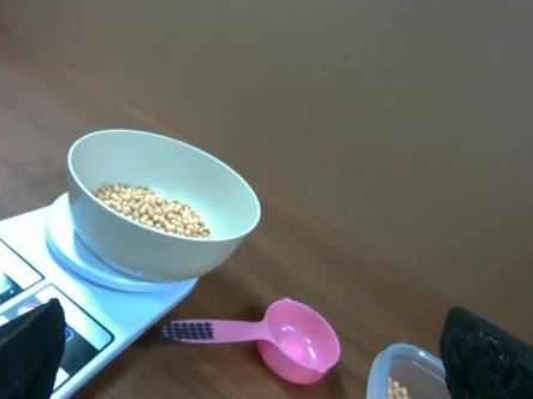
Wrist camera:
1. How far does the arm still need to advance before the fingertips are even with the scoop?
Around 20.8 centimetres.
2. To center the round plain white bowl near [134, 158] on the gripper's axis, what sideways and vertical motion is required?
Left by 12.4 centimetres, then down by 7.0 centimetres.
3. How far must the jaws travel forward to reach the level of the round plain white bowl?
Around 29.6 centimetres.
